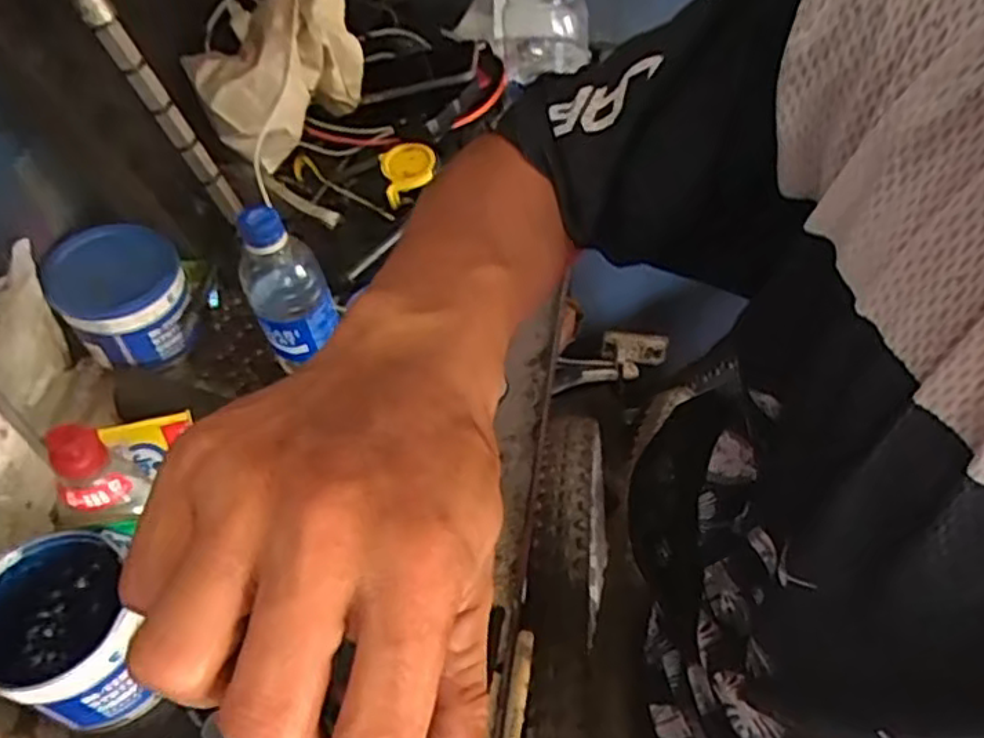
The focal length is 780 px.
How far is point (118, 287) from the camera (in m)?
0.64
